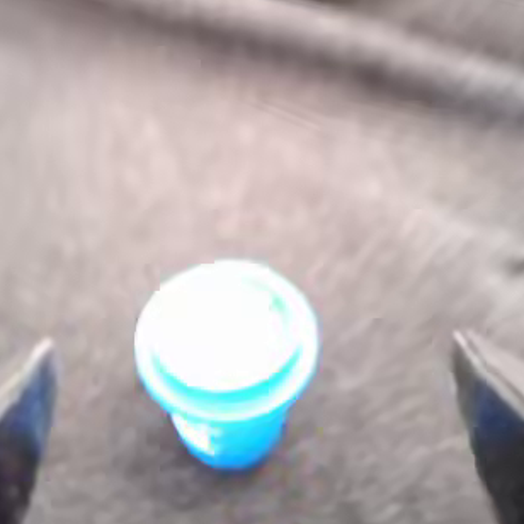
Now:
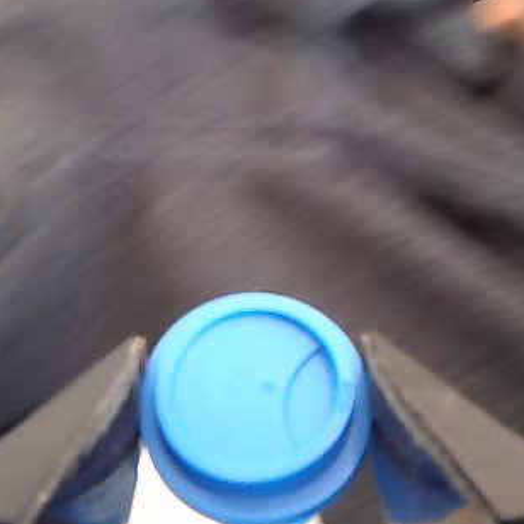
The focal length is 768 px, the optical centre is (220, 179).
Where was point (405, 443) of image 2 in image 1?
on the gripper
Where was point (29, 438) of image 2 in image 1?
on the gripper
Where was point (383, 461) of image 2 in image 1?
on the gripper
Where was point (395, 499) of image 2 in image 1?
on the gripper
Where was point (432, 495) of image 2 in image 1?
on the gripper
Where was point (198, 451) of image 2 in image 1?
moved
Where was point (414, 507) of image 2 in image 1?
on the gripper
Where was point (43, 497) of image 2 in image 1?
on the gripper
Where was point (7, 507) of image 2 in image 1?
on the gripper
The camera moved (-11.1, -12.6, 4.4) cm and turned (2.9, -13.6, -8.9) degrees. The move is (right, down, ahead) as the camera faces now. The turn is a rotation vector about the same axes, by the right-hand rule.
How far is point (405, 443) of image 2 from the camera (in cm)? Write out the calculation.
Same point in image 1: it moves with the camera, so can't triangulate
Depth ≈ 10.3 cm
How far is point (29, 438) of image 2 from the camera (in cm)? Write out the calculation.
Same point in image 1: it moves with the camera, so can't triangulate
Depth ≈ 9.5 cm
